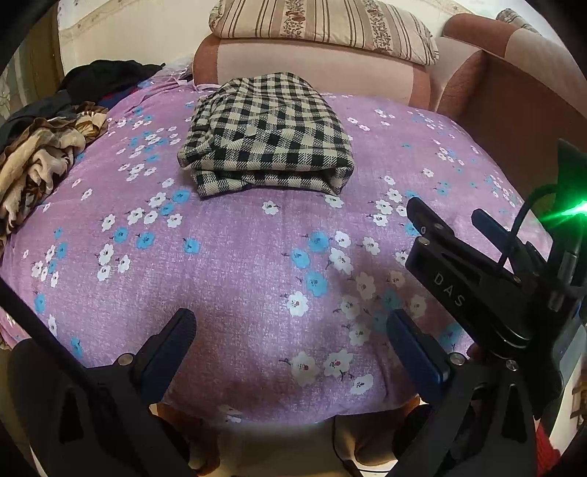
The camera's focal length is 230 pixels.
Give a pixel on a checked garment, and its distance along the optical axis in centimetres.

[268, 139], 24 cm

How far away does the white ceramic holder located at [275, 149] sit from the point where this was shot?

This photo doesn't show any white ceramic holder.

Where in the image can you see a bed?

[256, 264]

